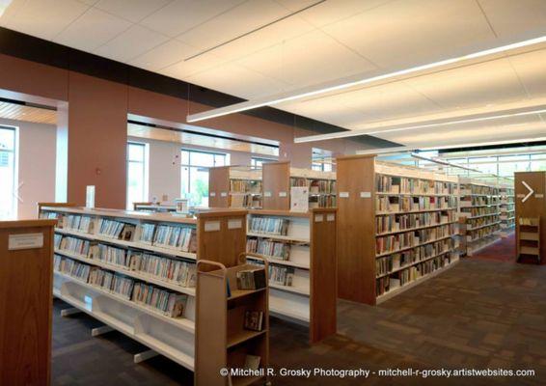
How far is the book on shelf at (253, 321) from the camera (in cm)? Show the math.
Edge pixels: (254, 310), (254, 331)
Real span ≈ 17.5 cm
Span in pixels = 331 − 310 = 21 px
Focal length ≈ 350 px
Depth = focal length × real span ÷ span in pixels = 350 × 17.5 ÷ 21 = 291.7 cm
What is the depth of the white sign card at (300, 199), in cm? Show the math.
Edge pixels: (299, 186), (299, 212)
Real span ≈ 30.6 cm
Span in pixels = 212 − 186 = 26 px
Depth = focal length × real span ÷ span in pixels = 350 × 30.6 ÷ 26 = 411.9 cm
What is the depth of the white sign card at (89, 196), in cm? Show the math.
Edge pixels: (90, 185), (90, 208)
Real span ≈ 32.0 cm
Span in pixels = 208 − 185 = 23 px
Depth = focal length × real span ÷ span in pixels = 350 × 32.0 ÷ 23 = 487.0 cm
